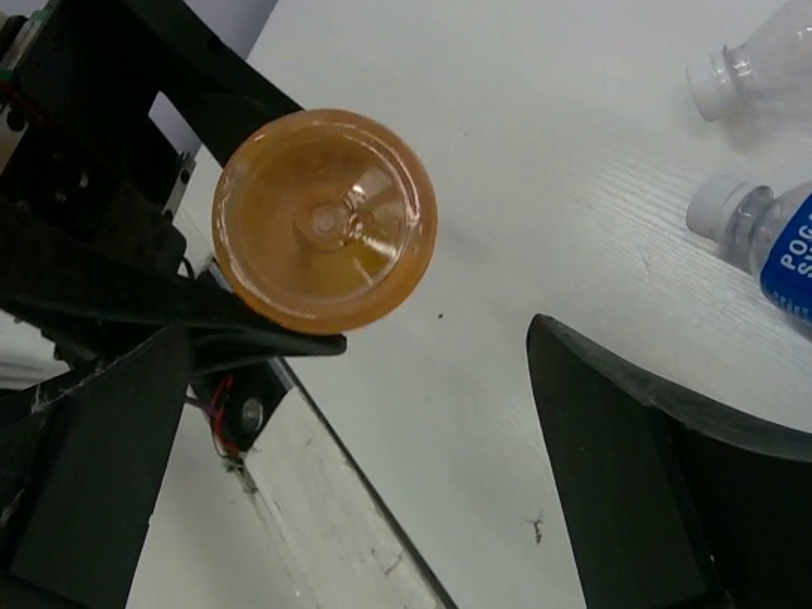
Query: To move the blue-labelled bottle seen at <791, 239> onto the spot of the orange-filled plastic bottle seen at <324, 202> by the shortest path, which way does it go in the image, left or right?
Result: left
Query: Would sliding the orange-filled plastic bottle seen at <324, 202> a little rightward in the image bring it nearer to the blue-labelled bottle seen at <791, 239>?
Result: yes
